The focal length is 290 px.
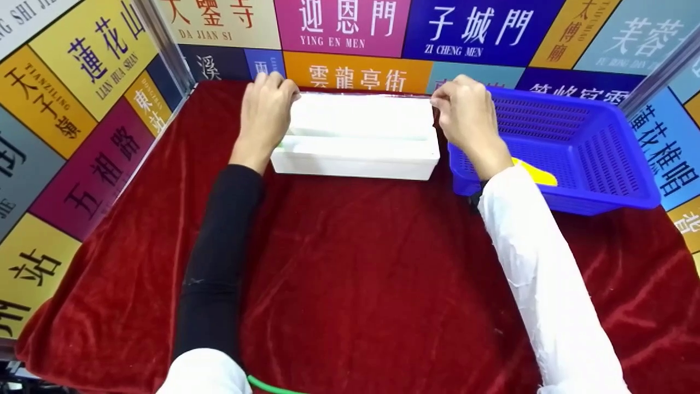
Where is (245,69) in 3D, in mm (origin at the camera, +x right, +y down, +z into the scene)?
(-269, -360, 789)

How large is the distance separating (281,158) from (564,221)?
575 mm

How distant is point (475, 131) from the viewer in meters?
0.414

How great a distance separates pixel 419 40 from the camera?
67.9 cm

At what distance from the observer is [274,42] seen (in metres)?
0.722

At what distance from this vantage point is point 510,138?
2.239 ft

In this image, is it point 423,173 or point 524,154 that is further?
point 524,154

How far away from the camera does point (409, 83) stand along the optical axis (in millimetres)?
768

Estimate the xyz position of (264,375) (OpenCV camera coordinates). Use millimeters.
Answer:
(-116, 255, 423)

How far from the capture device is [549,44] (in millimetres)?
656

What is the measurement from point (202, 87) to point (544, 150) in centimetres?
87.7

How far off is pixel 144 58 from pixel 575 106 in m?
0.987

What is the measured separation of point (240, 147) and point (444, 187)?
16.02 inches

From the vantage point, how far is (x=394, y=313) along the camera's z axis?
0.472m

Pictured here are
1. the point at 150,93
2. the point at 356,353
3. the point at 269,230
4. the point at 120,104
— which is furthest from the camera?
the point at 150,93

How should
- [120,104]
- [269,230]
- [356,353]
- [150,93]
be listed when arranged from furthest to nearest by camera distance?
[150,93], [120,104], [269,230], [356,353]

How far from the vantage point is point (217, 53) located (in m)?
0.765

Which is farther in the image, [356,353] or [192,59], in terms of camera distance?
[192,59]

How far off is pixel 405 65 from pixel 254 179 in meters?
0.529

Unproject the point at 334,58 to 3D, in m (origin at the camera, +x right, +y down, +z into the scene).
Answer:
(-0.023, -0.368, 0.746)

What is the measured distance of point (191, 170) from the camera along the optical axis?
63.2cm

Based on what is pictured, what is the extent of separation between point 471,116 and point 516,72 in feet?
1.444
